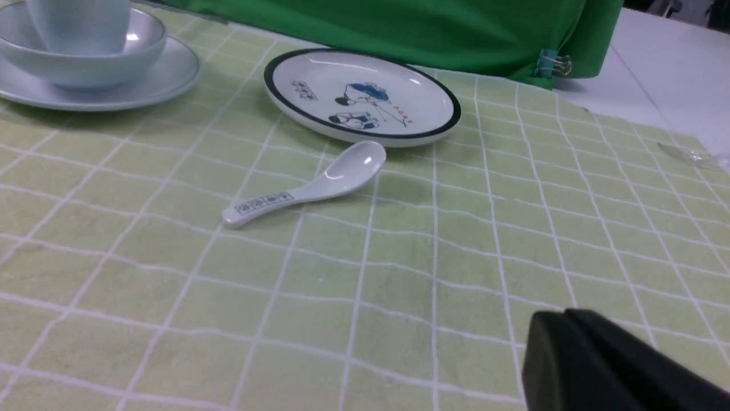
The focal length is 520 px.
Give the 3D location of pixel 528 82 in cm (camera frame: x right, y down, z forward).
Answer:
(20.2, -17.6, 68.8)

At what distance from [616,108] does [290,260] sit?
0.55 metres

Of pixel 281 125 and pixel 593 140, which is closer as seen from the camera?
pixel 281 125

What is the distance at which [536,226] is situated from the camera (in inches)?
16.66

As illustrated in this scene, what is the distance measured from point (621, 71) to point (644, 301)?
1.905 feet

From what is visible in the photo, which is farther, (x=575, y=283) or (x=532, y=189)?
(x=532, y=189)

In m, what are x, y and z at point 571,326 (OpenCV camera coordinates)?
(0.038, 0.022, 0.100)

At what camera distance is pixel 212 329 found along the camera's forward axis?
27.8 centimetres

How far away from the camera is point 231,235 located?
34.0cm

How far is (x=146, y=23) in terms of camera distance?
1.513 ft

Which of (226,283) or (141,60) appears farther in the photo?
(141,60)

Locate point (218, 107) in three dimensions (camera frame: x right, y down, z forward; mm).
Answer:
(-144, -99, 475)

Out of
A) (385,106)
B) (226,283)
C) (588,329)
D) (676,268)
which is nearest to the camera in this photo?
(588,329)

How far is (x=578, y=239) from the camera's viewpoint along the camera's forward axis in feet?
1.38

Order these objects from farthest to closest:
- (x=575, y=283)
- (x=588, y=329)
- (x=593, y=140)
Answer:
(x=593, y=140), (x=575, y=283), (x=588, y=329)

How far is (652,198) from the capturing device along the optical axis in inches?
19.77

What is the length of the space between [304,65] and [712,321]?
430 mm

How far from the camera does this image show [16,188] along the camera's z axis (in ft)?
1.10

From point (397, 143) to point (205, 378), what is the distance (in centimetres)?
26.6

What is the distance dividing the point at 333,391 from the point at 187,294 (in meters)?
0.10

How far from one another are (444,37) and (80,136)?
42.7cm

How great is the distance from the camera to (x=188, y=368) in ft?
0.84

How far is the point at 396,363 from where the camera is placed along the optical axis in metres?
0.28
